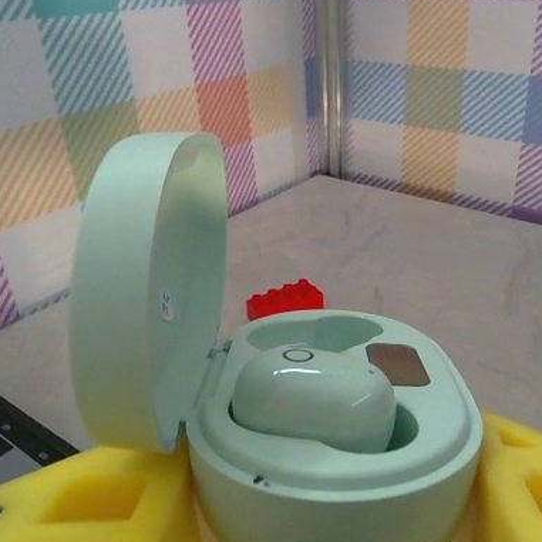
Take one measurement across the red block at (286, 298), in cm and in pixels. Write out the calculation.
Real size ≈ 6.9 cm
Edges: (246, 305), (322, 292)
Size in pixels = sqrt((322 - 246)^2 + (305 - 292)^2) = 77 px
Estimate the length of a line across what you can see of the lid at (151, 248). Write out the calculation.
Real size ≈ 3.5 cm
Edges: (130, 446), (164, 133)
Size in pixels = sqrt((164 - 130)^2 + (446 - 133)^2) = 315 px
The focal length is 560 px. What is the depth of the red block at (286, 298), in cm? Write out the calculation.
Distance = focal length * real size / size in pixels = 560 * 6.9 / 77 = 50.2 cm
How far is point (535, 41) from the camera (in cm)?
68.8
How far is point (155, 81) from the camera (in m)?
0.614
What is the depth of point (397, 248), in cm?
63.4
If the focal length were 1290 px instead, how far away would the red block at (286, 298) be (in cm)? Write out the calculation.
Distance = focal length * real size / size in pixels = 1290 * 6.9 / 77 = 115.6 cm
